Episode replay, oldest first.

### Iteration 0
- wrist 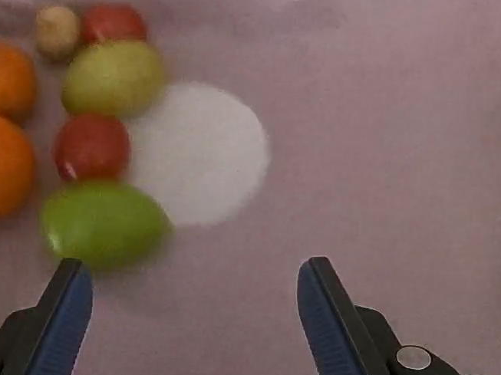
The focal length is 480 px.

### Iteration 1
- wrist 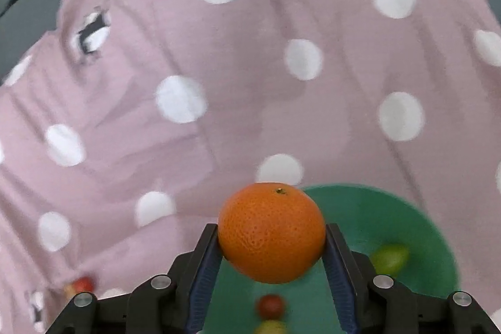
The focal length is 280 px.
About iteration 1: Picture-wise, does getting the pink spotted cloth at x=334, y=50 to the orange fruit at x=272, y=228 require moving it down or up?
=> Down.
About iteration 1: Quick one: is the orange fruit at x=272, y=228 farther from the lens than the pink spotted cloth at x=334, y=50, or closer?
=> Closer.
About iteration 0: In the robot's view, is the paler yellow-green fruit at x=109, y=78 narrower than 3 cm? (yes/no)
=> No.
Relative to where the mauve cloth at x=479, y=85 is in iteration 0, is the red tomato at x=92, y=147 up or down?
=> Down.
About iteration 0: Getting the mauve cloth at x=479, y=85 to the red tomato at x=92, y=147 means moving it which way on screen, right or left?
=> Left.
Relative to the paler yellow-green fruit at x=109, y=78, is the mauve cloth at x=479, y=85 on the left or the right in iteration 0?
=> Right.
